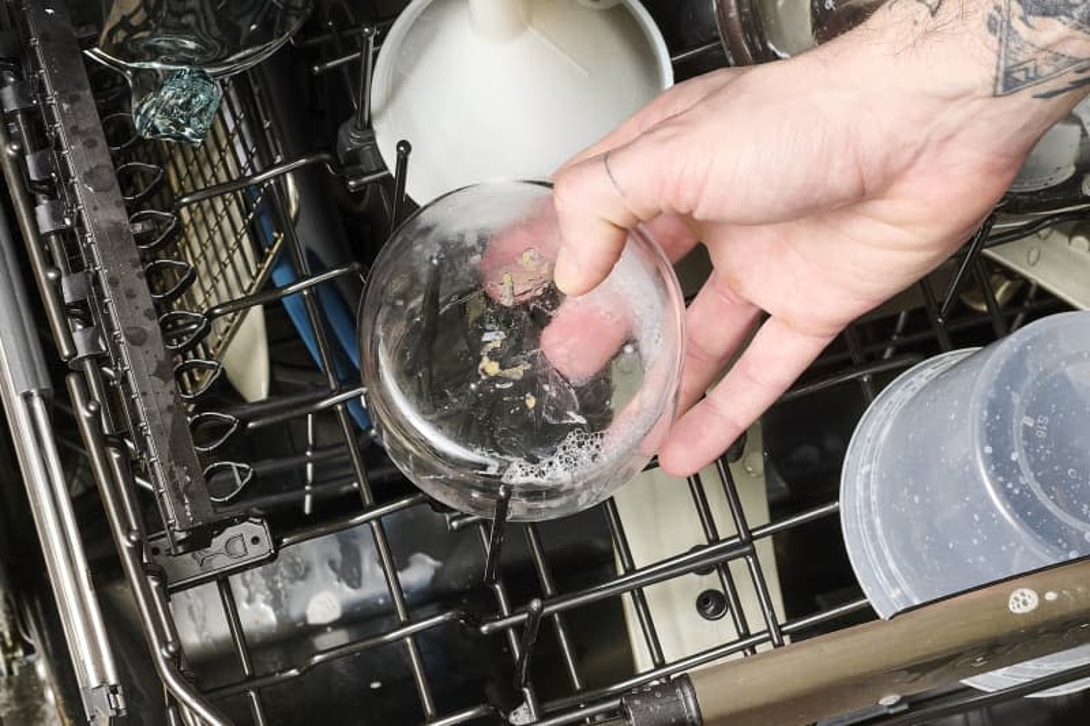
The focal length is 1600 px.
[request] Camera distance of the green glass object at (179, 106)? No need to be exact.
[reply] about 51 cm
[request] Camera distance of the clear plastic container at (515, 357)? No need to be exact.
[reply] about 50 cm
[request] Camera distance of point (191, 98)? No need to be exact.
[reply] about 51 cm
[request] Camera distance of point (98, 188)? No need to be exact.
[reply] about 48 cm
[request] Camera distance of point (250, 256)? No need to be exact.
[reply] about 59 cm
[request] Camera distance of point (974, 412)? No need to be exact.
[reply] about 50 cm
